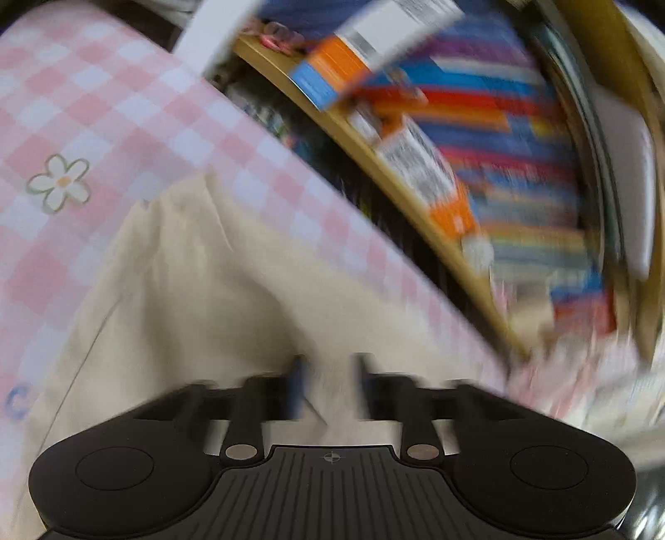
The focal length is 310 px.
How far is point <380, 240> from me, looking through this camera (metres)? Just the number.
0.304
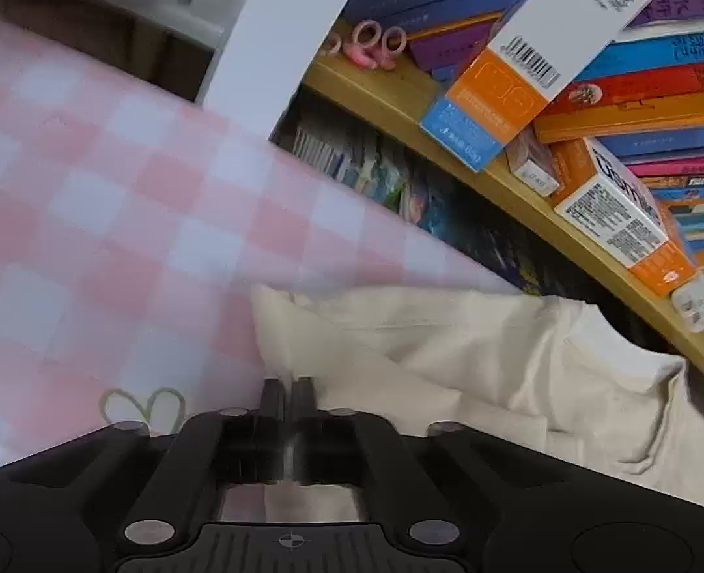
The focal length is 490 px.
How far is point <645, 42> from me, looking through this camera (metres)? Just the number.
0.235
